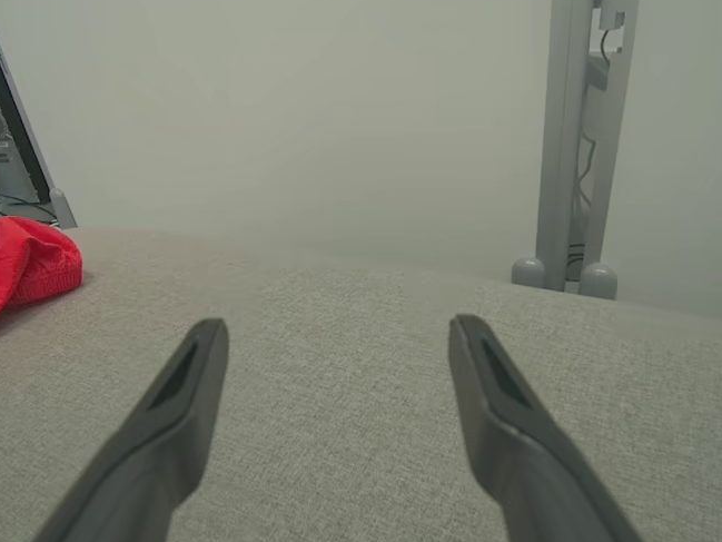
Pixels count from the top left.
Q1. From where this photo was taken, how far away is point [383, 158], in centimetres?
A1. About 70.3 centimeters.

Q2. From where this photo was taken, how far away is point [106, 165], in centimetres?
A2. About 98.9 centimeters.

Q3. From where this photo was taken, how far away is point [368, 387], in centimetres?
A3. About 29.1 centimeters.

